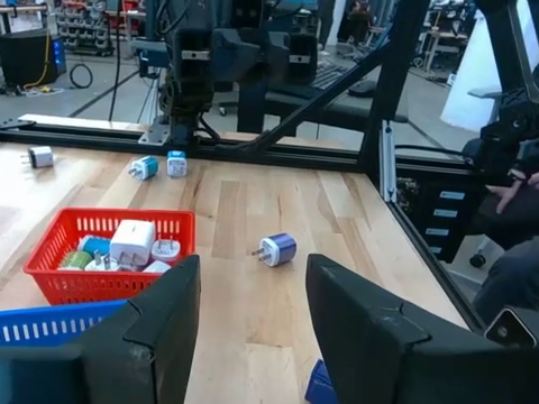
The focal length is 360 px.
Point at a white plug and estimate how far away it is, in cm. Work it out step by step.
Location: (133, 240)
Edges: (110, 242), (153, 242)
Apparent span = 153 - 110 = 43 px
Real span: about 4.3 cm
Distance from the camera = focal length * real span / apparent span = 360 * 4.3 / 43 = 36.0 cm
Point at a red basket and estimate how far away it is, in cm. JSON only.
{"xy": [67, 286], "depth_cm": 33.9}
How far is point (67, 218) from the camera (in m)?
0.420
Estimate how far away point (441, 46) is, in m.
5.252
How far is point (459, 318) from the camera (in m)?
0.383
